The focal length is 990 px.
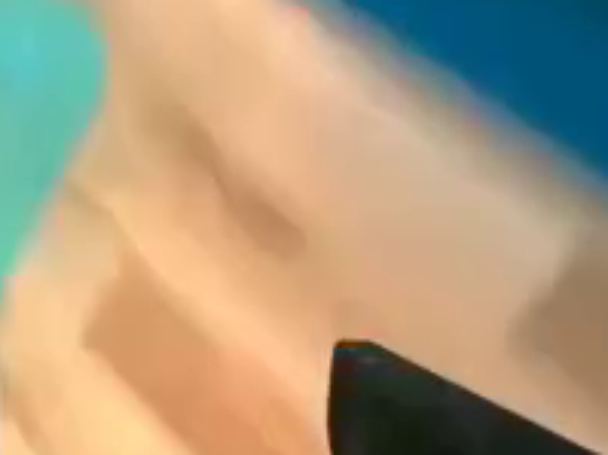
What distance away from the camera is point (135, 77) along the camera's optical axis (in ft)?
1.009

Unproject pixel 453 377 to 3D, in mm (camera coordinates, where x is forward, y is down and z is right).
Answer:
(276, 39, 37)

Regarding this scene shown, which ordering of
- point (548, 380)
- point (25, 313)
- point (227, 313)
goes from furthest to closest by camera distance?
point (25, 313)
point (227, 313)
point (548, 380)

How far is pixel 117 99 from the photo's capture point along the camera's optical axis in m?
0.312

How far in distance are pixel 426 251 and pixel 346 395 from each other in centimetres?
17.3

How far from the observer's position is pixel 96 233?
323mm

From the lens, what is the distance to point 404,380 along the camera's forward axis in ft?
0.321

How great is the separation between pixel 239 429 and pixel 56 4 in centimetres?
14.8

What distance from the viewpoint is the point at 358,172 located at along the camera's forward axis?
27.9cm

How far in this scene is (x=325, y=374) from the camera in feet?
0.962

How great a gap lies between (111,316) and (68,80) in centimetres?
7.9

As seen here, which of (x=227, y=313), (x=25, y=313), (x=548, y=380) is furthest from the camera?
(x=25, y=313)

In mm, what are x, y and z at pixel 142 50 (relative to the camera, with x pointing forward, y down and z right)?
(305, -55, -51)

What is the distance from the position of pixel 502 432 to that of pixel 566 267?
0.179 metres

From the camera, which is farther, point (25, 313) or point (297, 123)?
point (25, 313)

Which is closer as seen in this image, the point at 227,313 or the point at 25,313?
the point at 227,313

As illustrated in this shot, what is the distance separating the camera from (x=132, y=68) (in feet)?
1.007

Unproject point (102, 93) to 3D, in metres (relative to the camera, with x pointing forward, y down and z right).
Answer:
(0.313, -0.043, -0.065)

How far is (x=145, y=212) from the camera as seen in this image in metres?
0.313

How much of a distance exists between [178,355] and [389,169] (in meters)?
0.092

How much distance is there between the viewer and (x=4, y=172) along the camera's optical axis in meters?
0.337

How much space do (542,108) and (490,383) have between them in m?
0.098
